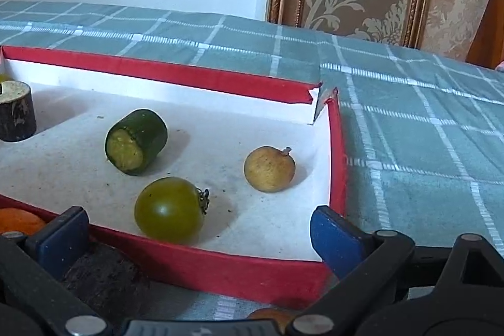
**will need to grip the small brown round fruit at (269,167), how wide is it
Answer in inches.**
My estimate is 1.2 inches.

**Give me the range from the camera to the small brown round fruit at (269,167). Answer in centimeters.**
Somewhere near 22.0 centimeters.

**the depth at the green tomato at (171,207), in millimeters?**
Looks like 177 millimeters.

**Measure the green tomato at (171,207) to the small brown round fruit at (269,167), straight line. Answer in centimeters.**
7.0 centimeters or so.

